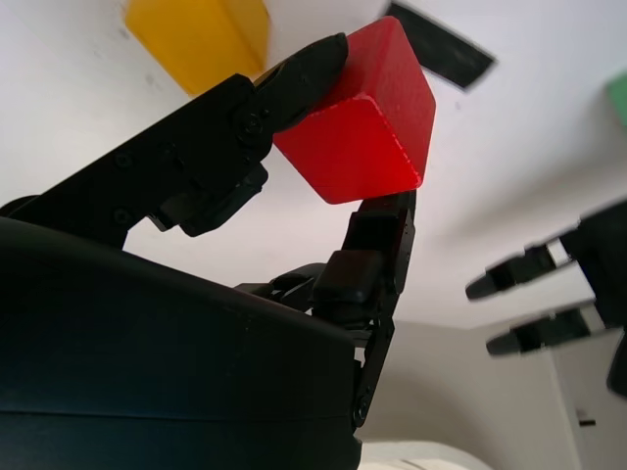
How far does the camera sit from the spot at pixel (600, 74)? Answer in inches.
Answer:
9.8
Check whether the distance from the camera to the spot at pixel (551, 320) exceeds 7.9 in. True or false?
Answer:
True.
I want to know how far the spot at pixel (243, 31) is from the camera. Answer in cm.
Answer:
17.0
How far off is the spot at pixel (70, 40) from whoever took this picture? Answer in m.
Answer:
0.225
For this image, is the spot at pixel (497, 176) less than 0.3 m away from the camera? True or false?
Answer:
False.
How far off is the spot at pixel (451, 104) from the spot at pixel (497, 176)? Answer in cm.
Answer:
11.6
